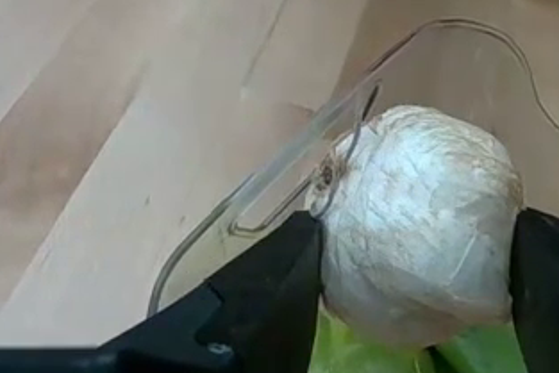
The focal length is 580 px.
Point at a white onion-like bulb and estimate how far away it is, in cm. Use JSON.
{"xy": [418, 216], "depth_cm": 9.4}
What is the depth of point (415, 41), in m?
0.359
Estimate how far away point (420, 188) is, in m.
0.095
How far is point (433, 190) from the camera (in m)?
0.095
